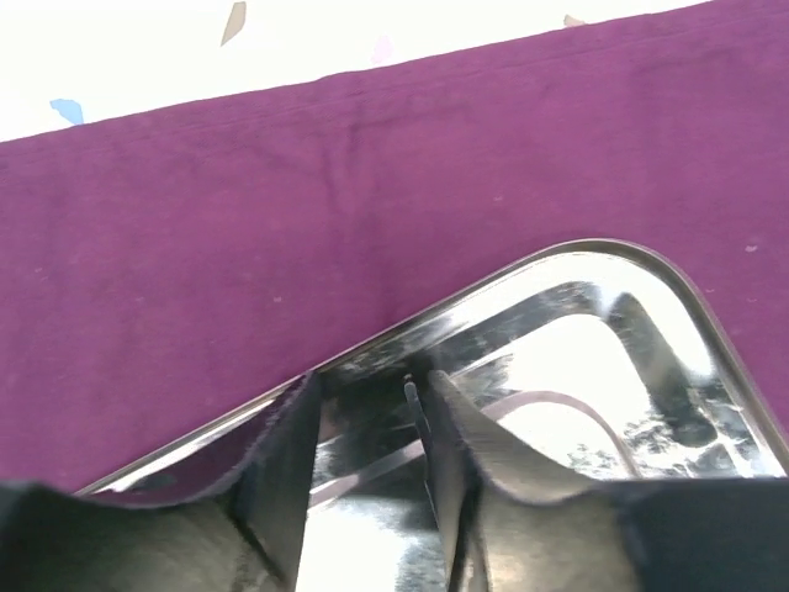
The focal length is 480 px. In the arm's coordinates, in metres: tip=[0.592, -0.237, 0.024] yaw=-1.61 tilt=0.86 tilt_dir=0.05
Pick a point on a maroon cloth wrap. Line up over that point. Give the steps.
Maroon cloth wrap: pixel (199, 249)
Spot straight below the gripper: (376, 378)
Offset right in the image ≈ -0.059 m
Offset up in the image ≈ 0.041 m
Image right, in the arm's axes = (cos(yaw), sin(yaw)) = (cos(-1.61), sin(-1.61)) = (-0.039, -0.999)
Image up, in the arm's axes = (-sin(yaw), cos(yaw)) = (0.999, -0.039)
Move = offset right × image right + offset up × image up = -0.059 × (-0.039, -0.999) + 0.041 × (0.999, -0.039) = (0.043, 0.057) m
New position = tip + move = (0.592, -0.237) + (0.043, 0.057) = (0.635, -0.180) m
Distance to move = √(0.043² + 0.057²) = 0.071 m
Lined up already (within 0.02 m)? 0.071 ≥ 0.02, so no
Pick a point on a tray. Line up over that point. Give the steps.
Tray: pixel (587, 345)
Spot straight below the gripper: (376, 378)
Offset right in the image ≈ 0.064 m
Offset up in the image ≈ 0.012 m
Image right, in the arm's axes = (cos(yaw), sin(yaw)) = (cos(-1.61), sin(-1.61)) = (-0.039, -0.999)
Image up, in the arm's axes = (-sin(yaw), cos(yaw)) = (0.999, -0.039)
Move = offset right × image right + offset up × image up = 0.064 × (-0.039, -0.999) + 0.012 × (0.999, -0.039) = (0.009, -0.064) m
New position = tip + move = (0.592, -0.237) + (0.009, -0.064) = (0.601, -0.301) m
Distance to move = √(0.009² + (-0.064)²) = 0.065 m
Lined up already (within 0.02 m)? 0.065 ≥ 0.02, so no
